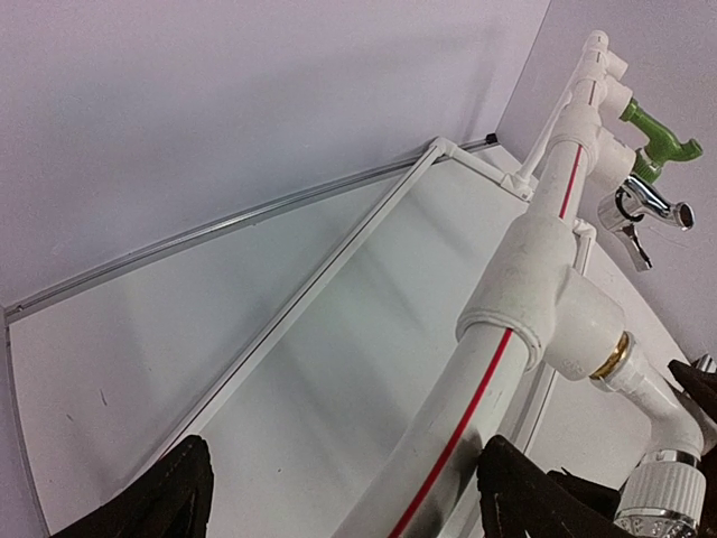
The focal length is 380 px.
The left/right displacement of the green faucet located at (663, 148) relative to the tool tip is 31.7 centimeters right.
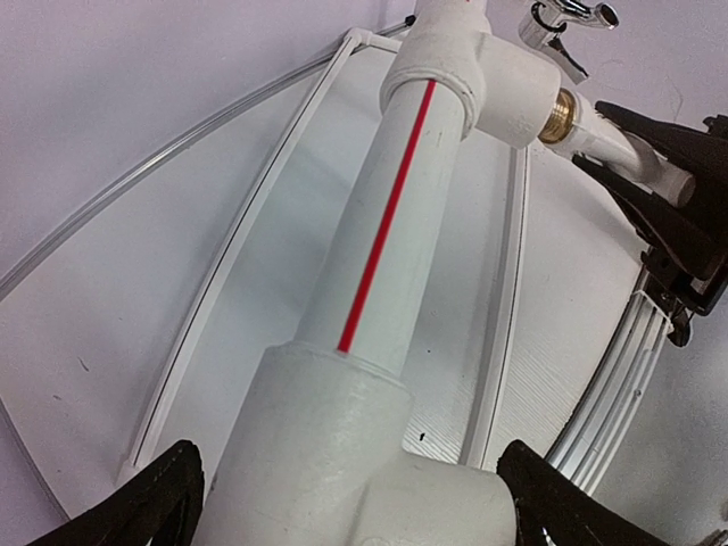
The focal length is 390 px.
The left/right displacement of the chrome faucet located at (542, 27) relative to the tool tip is 13.7 centimeters right.
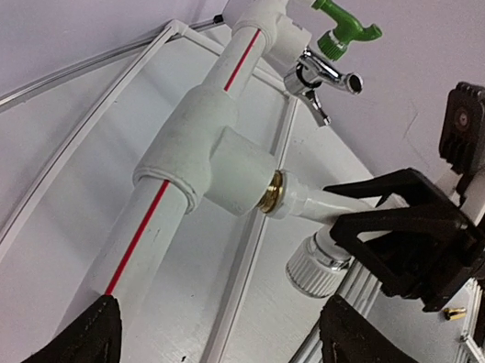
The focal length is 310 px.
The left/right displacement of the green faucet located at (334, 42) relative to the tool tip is 15.2 centimeters right.
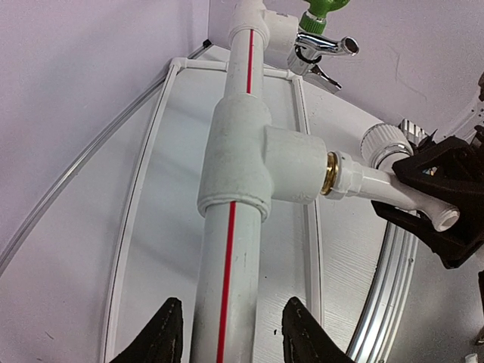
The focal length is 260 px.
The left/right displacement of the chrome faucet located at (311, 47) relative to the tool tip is 7.2 centimeters right.
